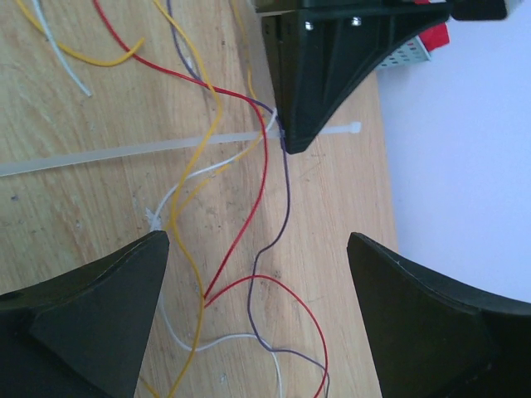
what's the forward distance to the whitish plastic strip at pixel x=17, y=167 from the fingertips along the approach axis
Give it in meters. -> 0.017 m forward.
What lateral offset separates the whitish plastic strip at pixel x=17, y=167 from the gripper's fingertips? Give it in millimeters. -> Best guess: 101 mm to the left.
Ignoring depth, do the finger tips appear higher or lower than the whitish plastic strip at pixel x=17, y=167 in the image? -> In the image, the finger tips appear lower than the whitish plastic strip at pixel x=17, y=167.
